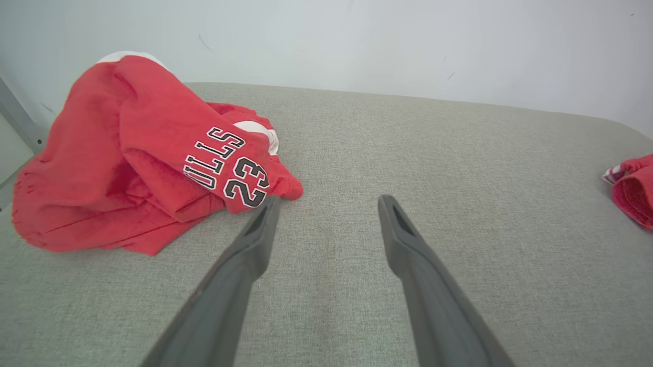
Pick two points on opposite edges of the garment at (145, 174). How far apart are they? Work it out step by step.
True size ≈ 16.1 cm
Opposite edges: (100, 60), (171, 240)
Size in the image = √((171 − 100)² + (240 − 60)²) = 193 px
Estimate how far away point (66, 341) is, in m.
0.152
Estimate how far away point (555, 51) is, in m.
0.563
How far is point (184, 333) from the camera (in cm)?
5.4
